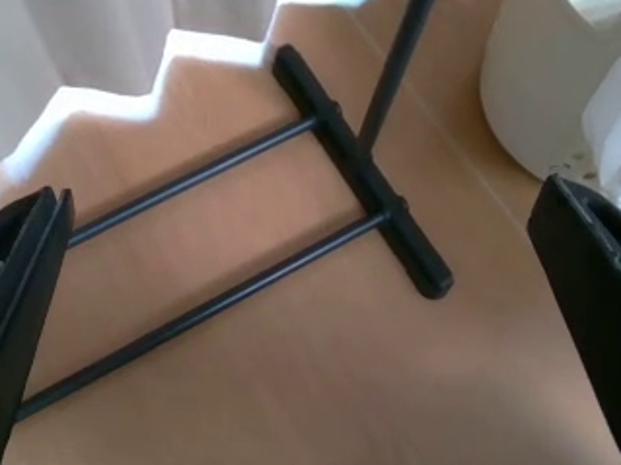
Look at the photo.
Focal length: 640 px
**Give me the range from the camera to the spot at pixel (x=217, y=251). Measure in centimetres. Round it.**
81 cm.

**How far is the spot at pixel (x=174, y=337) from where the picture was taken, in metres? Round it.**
0.77 m.

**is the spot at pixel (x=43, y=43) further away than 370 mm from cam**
Yes.

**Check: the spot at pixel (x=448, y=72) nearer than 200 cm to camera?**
Yes.

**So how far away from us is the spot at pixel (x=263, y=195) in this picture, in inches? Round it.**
33 in.

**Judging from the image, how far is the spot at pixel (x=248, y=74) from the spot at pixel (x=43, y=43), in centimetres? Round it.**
29 cm.

